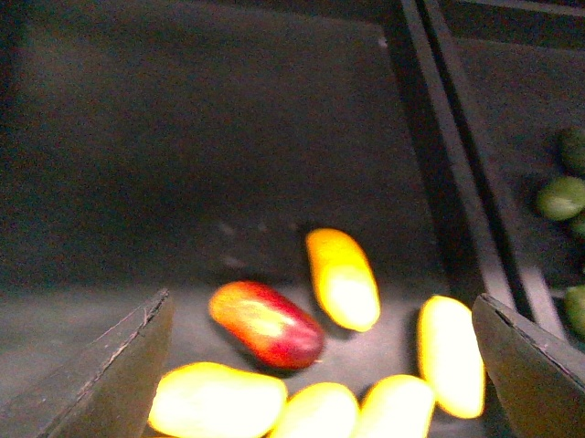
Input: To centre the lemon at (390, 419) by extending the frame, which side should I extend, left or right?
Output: right
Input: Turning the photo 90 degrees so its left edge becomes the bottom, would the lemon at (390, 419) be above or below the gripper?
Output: above
